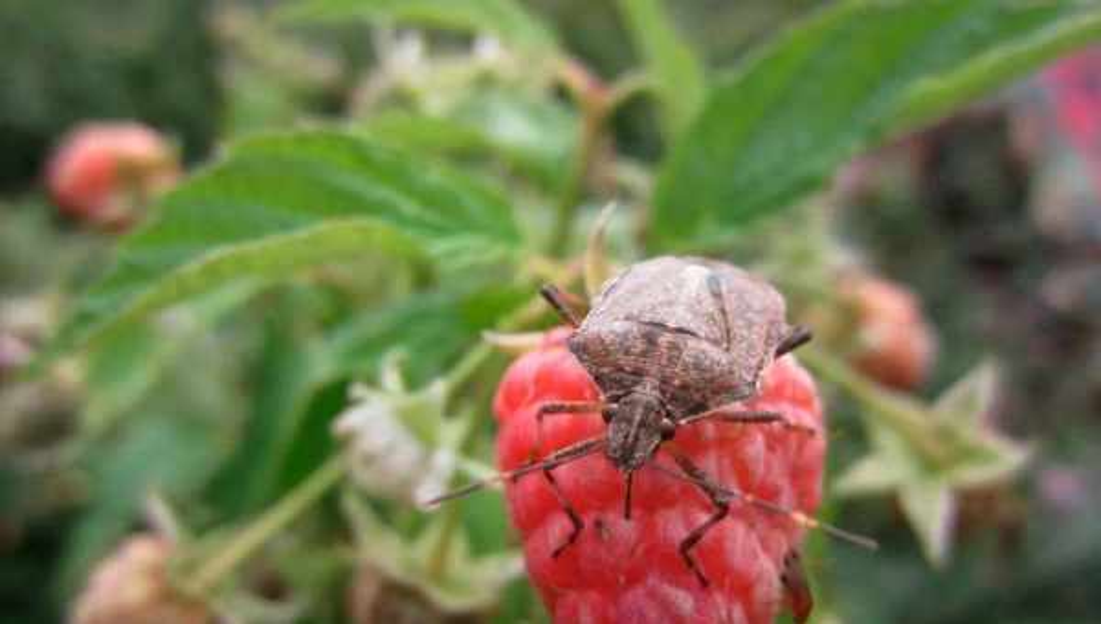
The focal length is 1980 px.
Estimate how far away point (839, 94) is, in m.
0.15
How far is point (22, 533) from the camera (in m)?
0.24
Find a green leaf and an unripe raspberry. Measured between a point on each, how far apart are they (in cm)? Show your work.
Green leaf: pixel (290, 222), depth ≈ 14.2 cm
Unripe raspberry: pixel (109, 171), depth ≈ 21.9 cm
Difference across the image ≈ 3.1 cm
Depth difference = 21.9 − 14.2 = 7.7 cm
Straight-line distance = √(difference across the image² + depth difference²) = √(3.1² + 7.7²) = 8.3 cm
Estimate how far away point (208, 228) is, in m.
0.14
